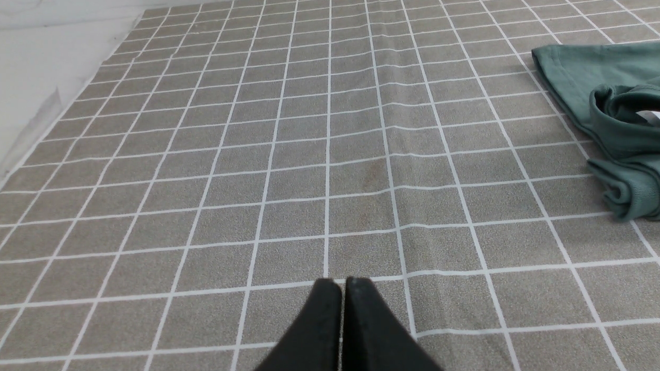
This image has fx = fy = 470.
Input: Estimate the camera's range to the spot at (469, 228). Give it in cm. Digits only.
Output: 30.6
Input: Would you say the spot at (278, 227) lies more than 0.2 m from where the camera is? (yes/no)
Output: yes
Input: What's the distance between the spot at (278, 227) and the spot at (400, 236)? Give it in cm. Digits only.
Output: 8.4
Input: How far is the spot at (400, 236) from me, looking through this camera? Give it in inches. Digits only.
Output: 12.1
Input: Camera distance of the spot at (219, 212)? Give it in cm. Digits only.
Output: 35.0
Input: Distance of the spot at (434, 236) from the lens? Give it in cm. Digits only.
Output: 30.3
